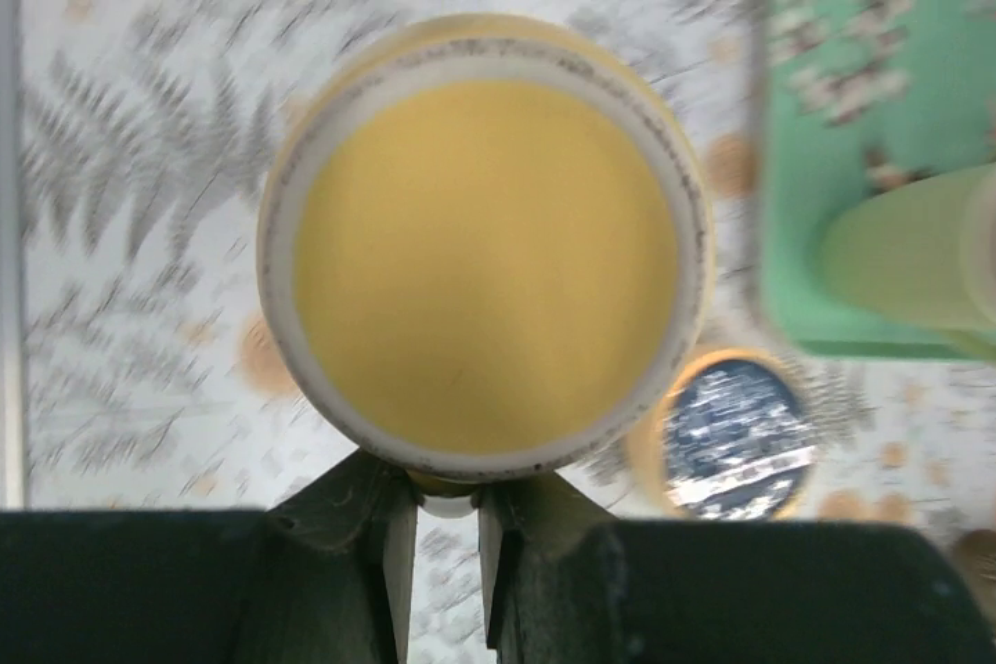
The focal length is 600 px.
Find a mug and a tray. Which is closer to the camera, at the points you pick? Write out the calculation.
Mug: at (471, 47), depth ~ 7.1 cm
Tray: at (902, 75), depth ~ 37.5 cm
Depths: 7.1 < 37.5
Closer to the camera: mug
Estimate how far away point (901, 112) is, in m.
0.376
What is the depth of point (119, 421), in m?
0.290
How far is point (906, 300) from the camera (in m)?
0.307
